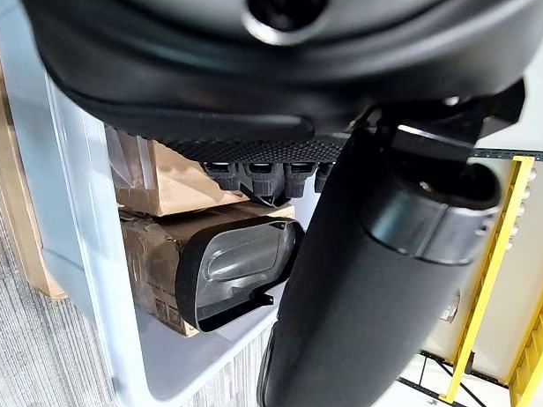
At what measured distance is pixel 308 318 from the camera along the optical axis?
61mm

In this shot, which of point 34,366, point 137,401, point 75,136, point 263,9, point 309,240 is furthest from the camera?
point 34,366

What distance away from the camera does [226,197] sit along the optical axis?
1.328 ft

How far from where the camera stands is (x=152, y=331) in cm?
37.2

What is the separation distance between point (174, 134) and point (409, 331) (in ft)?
0.231

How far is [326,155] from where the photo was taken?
0.103m

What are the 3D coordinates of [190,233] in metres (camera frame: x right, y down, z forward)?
(-0.102, 0.038, 0.344)

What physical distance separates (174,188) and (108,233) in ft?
0.448

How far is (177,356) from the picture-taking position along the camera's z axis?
34.0 centimetres

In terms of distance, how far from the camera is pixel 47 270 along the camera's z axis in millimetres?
429

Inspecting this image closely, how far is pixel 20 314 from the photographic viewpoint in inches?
20.91

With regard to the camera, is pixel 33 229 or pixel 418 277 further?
pixel 33 229

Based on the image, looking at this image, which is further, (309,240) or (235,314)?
(235,314)

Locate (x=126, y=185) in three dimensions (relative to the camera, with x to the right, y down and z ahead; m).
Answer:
(-0.188, -0.023, 0.357)

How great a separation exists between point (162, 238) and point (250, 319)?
19.0 centimetres

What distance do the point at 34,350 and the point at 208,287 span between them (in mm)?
502

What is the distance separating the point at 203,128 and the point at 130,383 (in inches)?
11.75

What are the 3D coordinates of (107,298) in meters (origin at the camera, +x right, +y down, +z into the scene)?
(-0.138, 0.080, 0.228)

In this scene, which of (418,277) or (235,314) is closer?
(418,277)

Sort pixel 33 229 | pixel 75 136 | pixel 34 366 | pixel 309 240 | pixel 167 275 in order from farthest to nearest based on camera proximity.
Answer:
pixel 34 366 > pixel 33 229 > pixel 167 275 > pixel 75 136 > pixel 309 240

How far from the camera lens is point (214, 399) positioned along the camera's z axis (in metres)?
1.070

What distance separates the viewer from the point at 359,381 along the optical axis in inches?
2.45

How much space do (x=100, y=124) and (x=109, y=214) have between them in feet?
0.214
